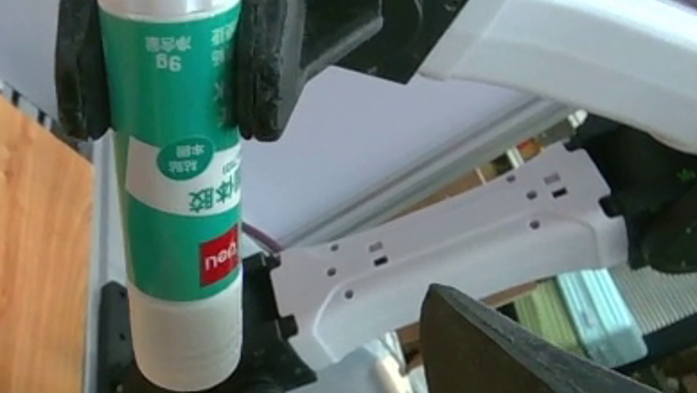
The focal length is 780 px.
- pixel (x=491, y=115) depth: 33 inches.
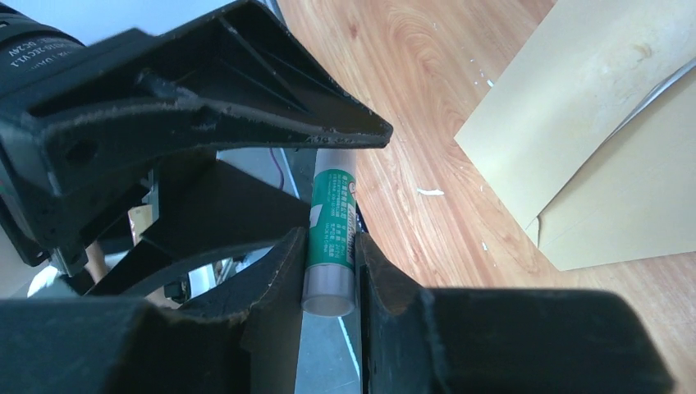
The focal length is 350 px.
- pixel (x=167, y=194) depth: 7 inches.
